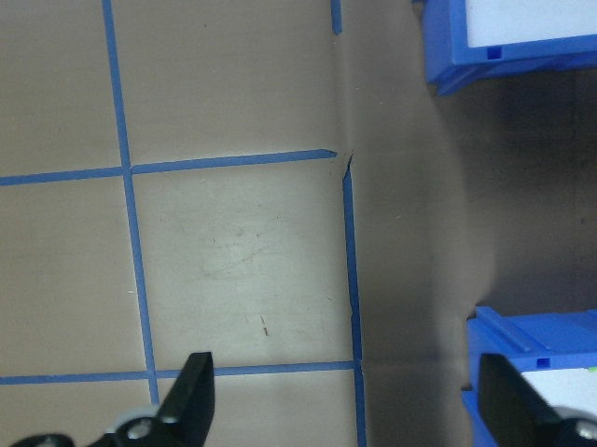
Query: Is pixel column 491, row 345 farther from the camera than pixel column 363, row 411, or is it the other way around?
Result: pixel column 363, row 411
Query: How far away does pixel column 261, row 103 sit from the point where this was shot? Give it in centimetres.
Result: 46.1 cm
Query: depth of pixel column 556, row 261
Give it in centimetres.
Result: 46.0 cm
Query: What's the camera depth reading for pixel column 280, row 60? Give it in centimetres.
Result: 45.4 cm
Query: the depth at pixel column 14, row 304? Give it in centimetres.
Result: 50.5 cm
Query: the depth at pixel column 48, row 377? Give it in centimetres.
Result: 51.3 cm
